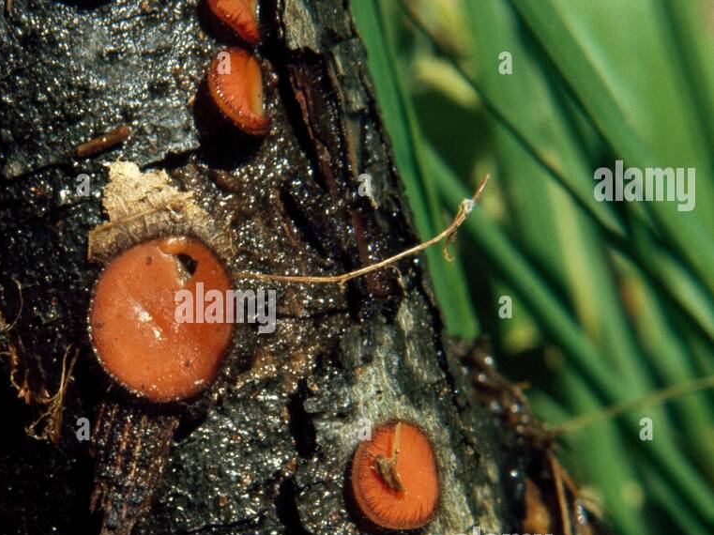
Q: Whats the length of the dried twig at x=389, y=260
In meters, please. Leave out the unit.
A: 0.017
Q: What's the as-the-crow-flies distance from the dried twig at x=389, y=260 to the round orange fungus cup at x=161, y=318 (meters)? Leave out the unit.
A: 0.015
